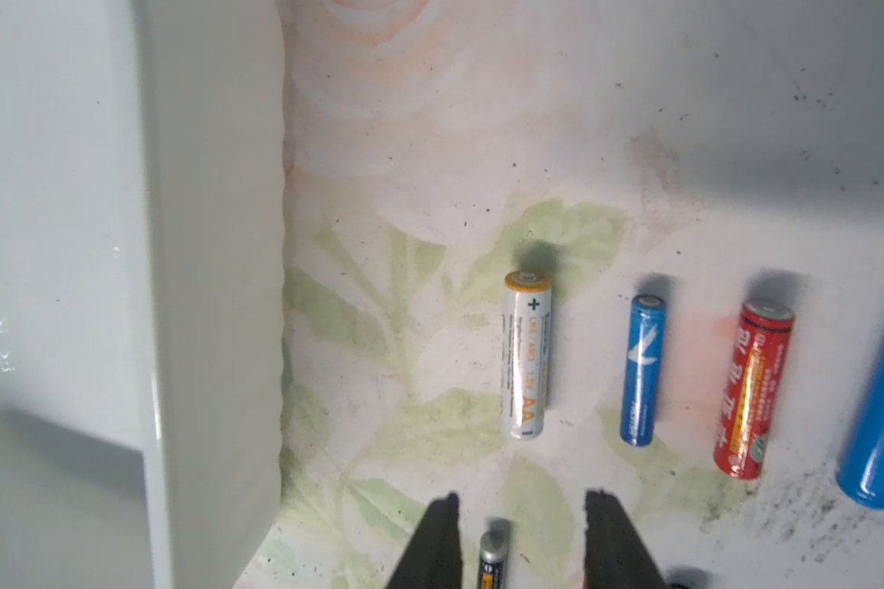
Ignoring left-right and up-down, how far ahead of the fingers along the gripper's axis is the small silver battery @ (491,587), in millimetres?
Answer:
Roughly 49 mm.
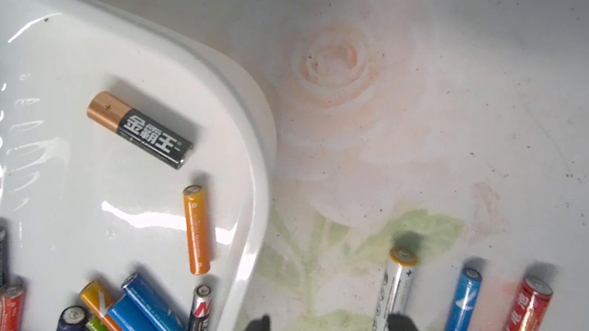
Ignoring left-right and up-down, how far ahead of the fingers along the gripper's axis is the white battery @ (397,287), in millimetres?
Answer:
Roughly 70 mm.
